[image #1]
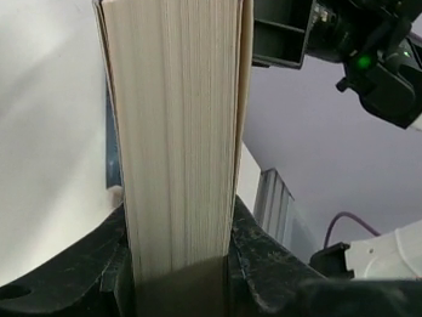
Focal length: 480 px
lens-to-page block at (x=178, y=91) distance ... 8.1 cm.
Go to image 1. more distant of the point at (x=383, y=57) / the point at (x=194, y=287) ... The point at (x=383, y=57).
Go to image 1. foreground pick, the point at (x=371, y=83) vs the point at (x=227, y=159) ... The point at (x=227, y=159).
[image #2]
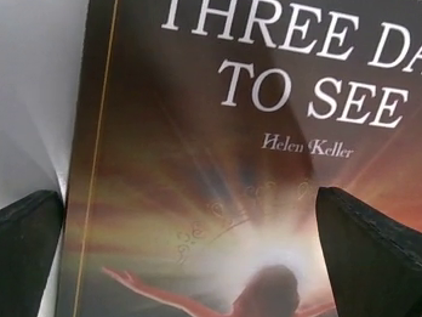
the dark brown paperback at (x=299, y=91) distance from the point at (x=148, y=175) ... 5.2 cm.
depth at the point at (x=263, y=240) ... 16.6 cm.
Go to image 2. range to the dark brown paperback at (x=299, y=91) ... 14.2 cm.
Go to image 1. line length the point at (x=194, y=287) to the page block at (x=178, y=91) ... 4.3 cm.
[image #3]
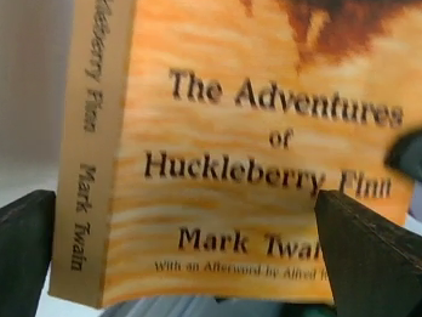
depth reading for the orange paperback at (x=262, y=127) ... 14.2 cm.
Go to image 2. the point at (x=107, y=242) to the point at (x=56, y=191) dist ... 2.4 cm.
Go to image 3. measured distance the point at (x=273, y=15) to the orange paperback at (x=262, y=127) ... 3.3 cm.
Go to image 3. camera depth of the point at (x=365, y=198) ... 15.4 cm.
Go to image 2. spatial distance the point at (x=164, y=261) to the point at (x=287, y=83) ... 7.3 cm.
